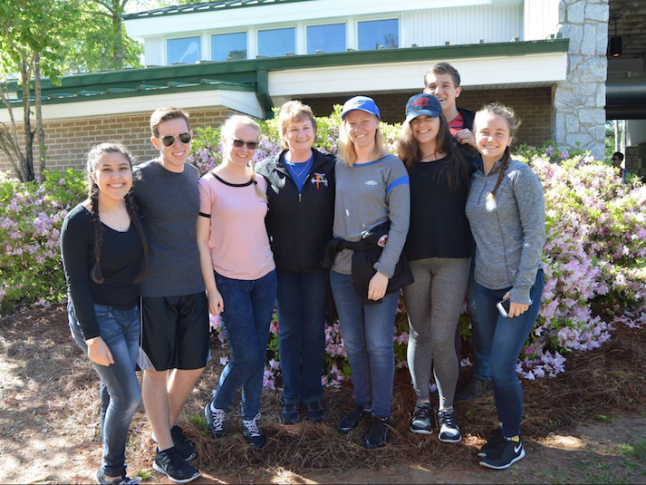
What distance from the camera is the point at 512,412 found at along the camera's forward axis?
2.96 metres

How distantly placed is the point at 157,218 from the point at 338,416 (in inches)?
72.0

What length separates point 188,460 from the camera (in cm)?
304

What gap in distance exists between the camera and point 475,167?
3116 millimetres

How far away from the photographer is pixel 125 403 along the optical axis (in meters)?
2.59

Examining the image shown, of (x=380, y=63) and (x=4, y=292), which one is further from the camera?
(x=380, y=63)

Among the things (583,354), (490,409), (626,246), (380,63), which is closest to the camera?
(490,409)

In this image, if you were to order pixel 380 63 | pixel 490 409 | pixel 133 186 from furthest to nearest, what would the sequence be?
pixel 380 63 > pixel 490 409 > pixel 133 186

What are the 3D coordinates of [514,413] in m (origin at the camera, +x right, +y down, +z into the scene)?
(1.09, 0.98, 2.96)

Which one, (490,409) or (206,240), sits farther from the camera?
(490,409)

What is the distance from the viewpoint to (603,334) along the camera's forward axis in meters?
4.56

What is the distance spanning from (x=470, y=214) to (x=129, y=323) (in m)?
1.98

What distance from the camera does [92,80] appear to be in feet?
34.4

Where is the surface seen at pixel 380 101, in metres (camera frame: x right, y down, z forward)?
(1.31, -3.19, 11.59)

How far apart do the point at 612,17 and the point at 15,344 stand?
45.0 feet

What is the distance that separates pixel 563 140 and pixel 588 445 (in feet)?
21.4

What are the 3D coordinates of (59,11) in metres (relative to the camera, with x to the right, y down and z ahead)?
(-3.66, -3.21, 6.99)

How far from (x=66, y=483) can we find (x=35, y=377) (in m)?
1.74

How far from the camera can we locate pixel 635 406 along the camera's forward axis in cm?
374

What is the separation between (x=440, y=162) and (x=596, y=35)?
721 centimetres

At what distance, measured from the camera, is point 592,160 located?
6670 millimetres

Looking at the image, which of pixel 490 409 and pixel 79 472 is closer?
pixel 79 472

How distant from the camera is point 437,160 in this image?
311 centimetres
